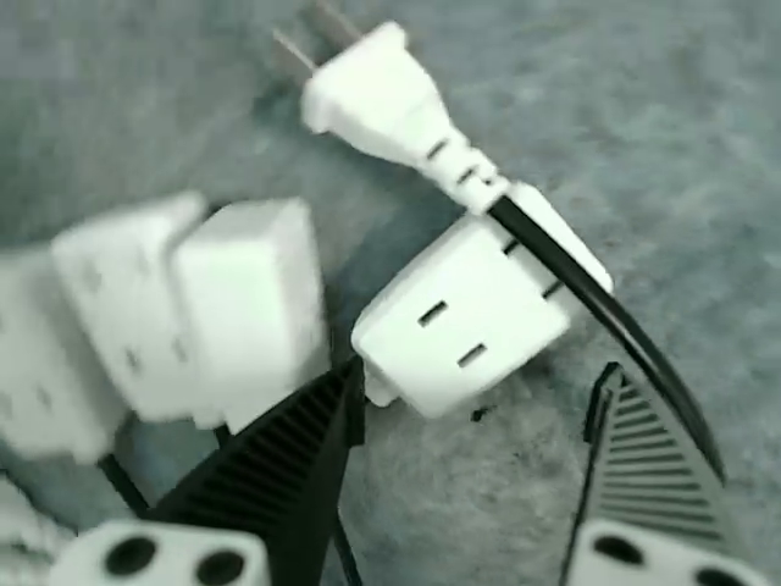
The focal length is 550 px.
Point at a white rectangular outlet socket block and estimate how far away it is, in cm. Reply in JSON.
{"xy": [476, 305], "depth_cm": 11.0}
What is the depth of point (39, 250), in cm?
13.0
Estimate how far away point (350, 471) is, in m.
0.15
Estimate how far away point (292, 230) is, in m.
0.11
